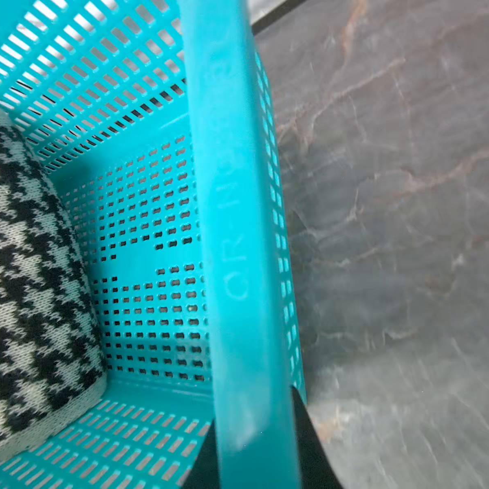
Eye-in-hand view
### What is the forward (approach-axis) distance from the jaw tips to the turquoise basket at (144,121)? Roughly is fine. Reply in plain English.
To be level with the turquoise basket at (144,121), the gripper must still advance 0.14 m.

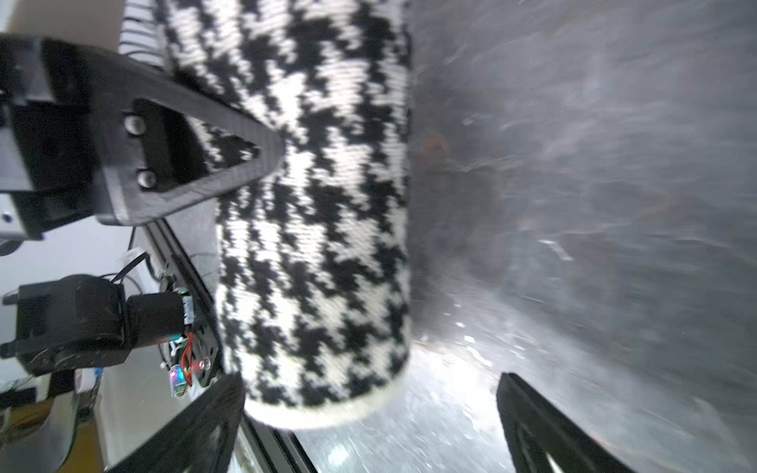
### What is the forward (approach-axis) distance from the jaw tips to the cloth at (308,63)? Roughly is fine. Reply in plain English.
To be level with the cloth at (308,63), the gripper must still advance 0.05 m.

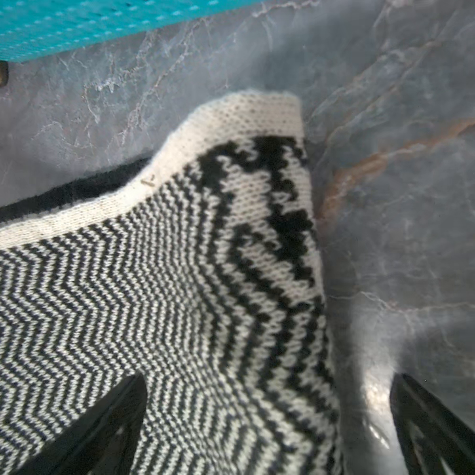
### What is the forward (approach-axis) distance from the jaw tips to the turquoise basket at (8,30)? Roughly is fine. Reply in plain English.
To be level with the turquoise basket at (8,30), the gripper must still advance 0.11 m.

